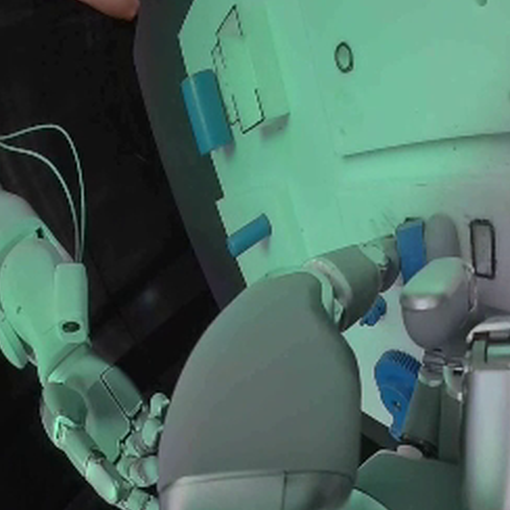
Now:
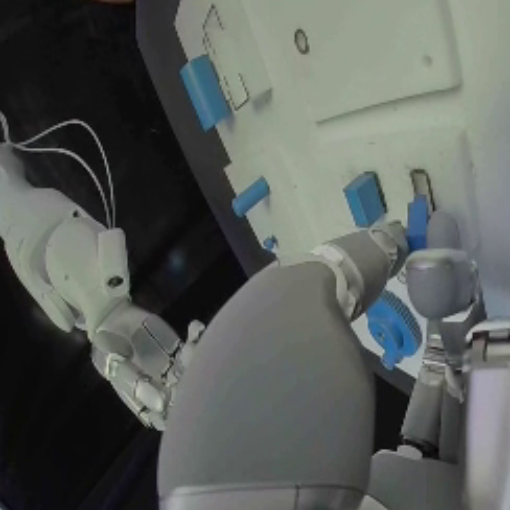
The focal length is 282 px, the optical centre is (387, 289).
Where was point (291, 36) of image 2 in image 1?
[330, 51]
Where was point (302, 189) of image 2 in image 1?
[312, 233]
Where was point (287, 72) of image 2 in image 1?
[315, 93]
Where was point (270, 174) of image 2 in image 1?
[274, 212]
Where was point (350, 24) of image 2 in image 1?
[416, 41]
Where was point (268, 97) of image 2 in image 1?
[283, 123]
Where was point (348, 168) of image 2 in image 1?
[382, 212]
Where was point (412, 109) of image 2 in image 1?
[478, 151]
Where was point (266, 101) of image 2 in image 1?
[280, 128]
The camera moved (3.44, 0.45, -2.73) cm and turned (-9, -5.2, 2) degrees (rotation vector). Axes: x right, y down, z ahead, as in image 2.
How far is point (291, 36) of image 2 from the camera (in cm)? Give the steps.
Same point in image 1: (330, 51)
Lens distortion: too large to triangulate
Depth by eye: about 13.6 cm
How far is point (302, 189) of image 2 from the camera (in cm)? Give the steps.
Same point in image 1: (312, 233)
Lens distortion: too large to triangulate
Depth by eye: about 23.6 cm
